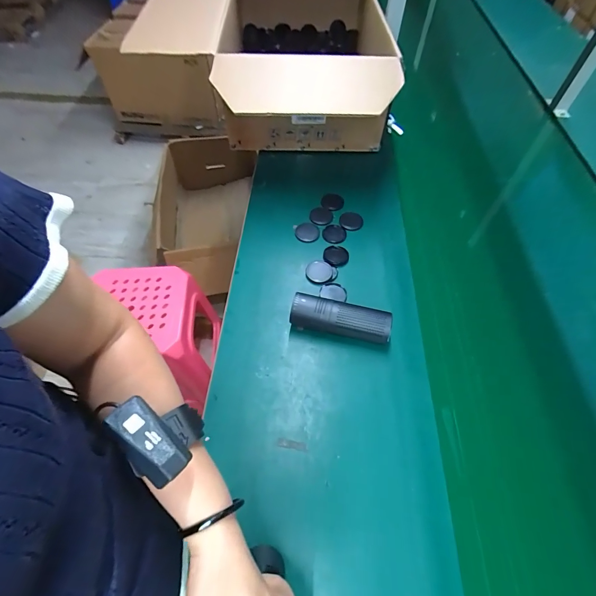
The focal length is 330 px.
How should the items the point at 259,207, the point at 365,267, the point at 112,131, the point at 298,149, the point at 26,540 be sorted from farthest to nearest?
the point at 112,131
the point at 298,149
the point at 259,207
the point at 365,267
the point at 26,540

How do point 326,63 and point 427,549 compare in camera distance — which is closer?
point 427,549

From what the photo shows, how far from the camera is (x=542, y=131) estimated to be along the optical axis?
3.746 ft

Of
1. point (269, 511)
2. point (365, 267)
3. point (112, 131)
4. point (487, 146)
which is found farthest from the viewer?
point (112, 131)

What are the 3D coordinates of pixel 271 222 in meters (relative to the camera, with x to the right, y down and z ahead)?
(-0.057, -0.164, 0.718)

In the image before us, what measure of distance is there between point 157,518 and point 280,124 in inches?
31.93

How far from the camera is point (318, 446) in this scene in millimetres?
475

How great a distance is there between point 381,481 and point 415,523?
65 mm

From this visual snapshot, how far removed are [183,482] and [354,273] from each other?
467 millimetres

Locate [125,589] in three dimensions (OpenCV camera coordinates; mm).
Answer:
(-126, 214, 242)

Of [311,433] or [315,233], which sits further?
[315,233]

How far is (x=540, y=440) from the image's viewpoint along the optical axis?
857mm

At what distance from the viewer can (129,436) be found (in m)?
0.248

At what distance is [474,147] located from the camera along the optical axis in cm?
105.7

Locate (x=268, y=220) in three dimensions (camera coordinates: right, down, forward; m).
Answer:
(-0.065, -0.169, 0.720)

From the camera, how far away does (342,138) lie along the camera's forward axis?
2.768 ft

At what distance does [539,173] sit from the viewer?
113.7 centimetres

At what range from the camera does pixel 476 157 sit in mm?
1051

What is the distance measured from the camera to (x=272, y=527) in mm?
418

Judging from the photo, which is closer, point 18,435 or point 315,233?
point 18,435

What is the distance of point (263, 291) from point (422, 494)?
15.98 inches

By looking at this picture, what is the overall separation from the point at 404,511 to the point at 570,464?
65.9 centimetres

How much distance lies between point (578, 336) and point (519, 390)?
1.717ft
